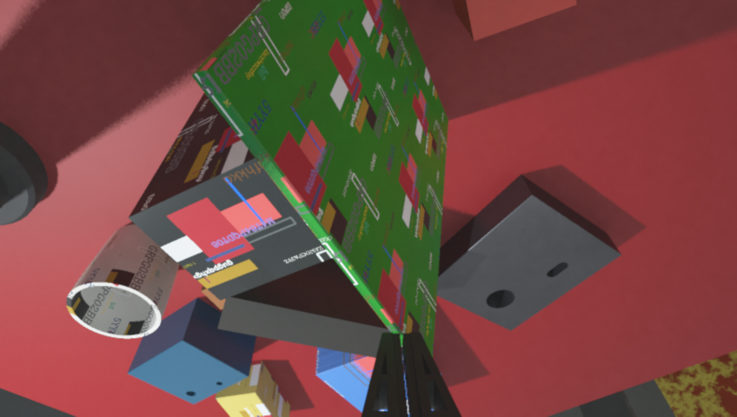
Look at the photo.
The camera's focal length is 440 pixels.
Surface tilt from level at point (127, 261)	87 degrees
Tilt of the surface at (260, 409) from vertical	89 degrees
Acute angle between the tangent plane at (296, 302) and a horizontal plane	90 degrees
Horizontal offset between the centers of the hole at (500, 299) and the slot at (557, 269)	2.1 in
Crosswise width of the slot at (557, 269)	0.4 in
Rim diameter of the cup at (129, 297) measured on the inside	2.3 in
